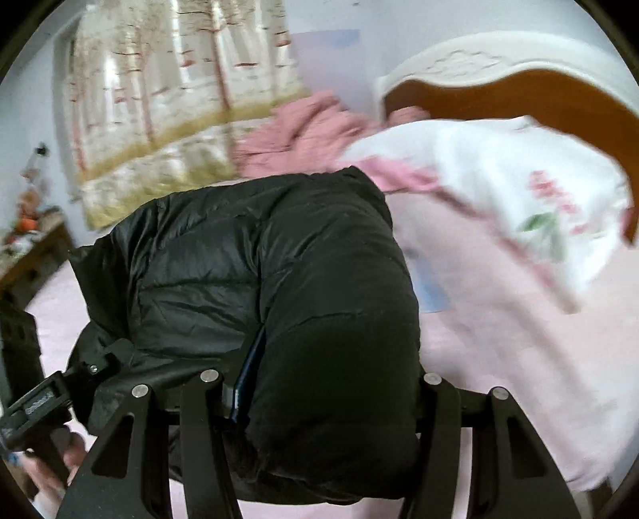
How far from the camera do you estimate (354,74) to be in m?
1.084

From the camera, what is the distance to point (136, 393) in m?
0.060

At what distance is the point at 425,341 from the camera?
26.2cm

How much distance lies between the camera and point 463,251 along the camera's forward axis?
248 millimetres

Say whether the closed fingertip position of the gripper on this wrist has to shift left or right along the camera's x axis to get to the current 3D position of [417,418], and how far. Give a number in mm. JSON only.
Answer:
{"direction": "right", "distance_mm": 30}

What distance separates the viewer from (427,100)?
0.743 metres

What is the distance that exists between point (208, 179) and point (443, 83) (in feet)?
4.120

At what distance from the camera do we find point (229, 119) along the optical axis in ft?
3.550

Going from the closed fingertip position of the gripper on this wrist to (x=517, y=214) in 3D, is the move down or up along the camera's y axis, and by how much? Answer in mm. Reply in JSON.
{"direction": "up", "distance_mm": 89}

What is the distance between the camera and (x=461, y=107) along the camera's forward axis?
0.589 metres

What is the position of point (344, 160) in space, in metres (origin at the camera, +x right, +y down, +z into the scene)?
(0.070, -0.289, 0.623)

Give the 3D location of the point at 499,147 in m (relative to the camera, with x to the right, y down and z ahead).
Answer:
(0.207, -0.136, 0.199)

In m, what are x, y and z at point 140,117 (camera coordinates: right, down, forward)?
(-1.058, -0.887, 0.962)

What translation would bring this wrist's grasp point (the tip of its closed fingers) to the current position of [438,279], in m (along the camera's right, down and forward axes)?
(0.159, -0.019, 0.170)

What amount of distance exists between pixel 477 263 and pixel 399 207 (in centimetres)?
20.4

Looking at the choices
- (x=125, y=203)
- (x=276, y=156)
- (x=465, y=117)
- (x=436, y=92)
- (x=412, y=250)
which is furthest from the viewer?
(x=125, y=203)

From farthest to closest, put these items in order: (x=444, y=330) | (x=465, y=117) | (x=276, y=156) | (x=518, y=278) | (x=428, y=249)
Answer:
(x=276, y=156), (x=465, y=117), (x=428, y=249), (x=444, y=330), (x=518, y=278)

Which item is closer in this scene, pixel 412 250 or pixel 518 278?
pixel 518 278

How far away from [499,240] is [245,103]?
1.338 m

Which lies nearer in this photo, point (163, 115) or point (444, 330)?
point (444, 330)

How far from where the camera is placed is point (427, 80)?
68.9cm

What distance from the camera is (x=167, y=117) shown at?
982mm

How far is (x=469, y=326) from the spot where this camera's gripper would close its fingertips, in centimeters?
20.9

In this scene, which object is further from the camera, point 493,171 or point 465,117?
point 465,117

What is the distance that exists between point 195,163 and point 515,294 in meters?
1.460

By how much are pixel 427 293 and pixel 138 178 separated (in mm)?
1590

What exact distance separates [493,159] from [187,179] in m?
1.445
